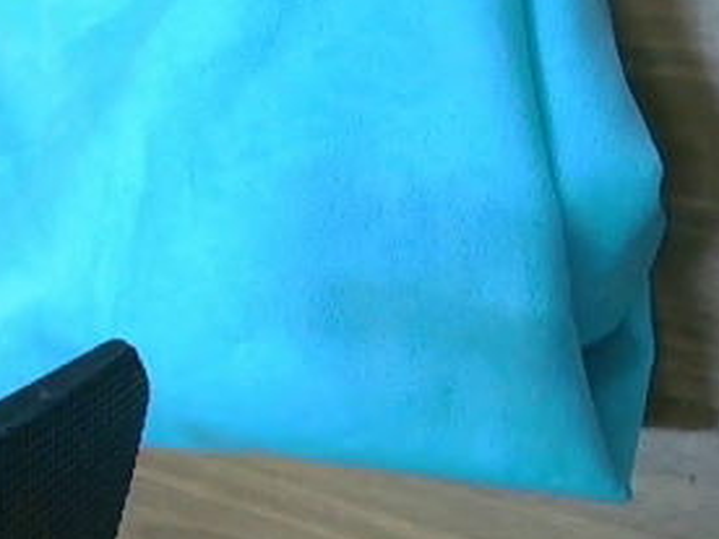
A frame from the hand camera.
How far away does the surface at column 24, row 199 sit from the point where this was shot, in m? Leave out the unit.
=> 0.258
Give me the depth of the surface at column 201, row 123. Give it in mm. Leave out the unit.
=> 210
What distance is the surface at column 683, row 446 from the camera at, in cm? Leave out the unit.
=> 20.8
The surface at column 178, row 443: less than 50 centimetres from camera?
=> yes
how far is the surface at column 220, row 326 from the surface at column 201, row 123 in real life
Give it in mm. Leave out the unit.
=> 41
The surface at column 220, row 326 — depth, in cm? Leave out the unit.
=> 21.4
